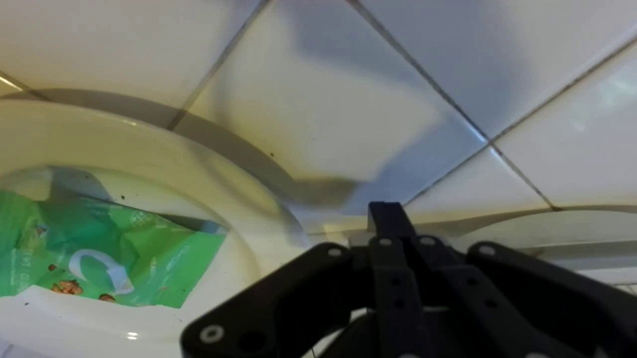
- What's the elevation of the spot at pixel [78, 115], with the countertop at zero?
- About 0.02 m
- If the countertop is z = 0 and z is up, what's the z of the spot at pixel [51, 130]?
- About 0.02 m
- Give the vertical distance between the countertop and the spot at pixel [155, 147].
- About 0.02 m
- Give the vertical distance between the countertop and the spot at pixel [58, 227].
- About 0.04 m
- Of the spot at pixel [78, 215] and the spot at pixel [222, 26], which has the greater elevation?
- The spot at pixel [78, 215]
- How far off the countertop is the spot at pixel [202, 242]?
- About 0.02 m
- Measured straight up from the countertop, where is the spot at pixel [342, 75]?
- About 0.00 m
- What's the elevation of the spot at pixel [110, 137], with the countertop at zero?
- About 0.02 m
